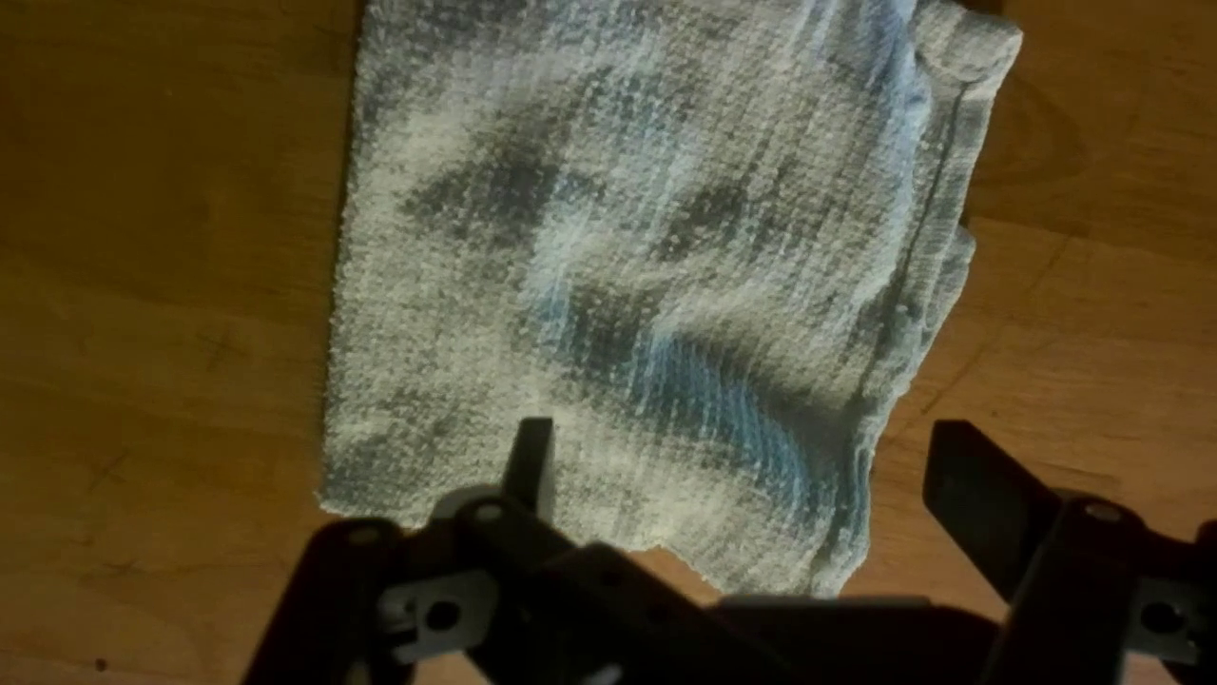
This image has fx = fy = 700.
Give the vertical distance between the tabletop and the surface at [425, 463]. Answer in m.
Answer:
0.017
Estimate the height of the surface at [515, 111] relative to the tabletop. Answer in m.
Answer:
0.017
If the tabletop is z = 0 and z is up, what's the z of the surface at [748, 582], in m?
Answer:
0.028
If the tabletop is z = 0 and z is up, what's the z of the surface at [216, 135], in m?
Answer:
0.000
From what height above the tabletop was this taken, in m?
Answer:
0.219
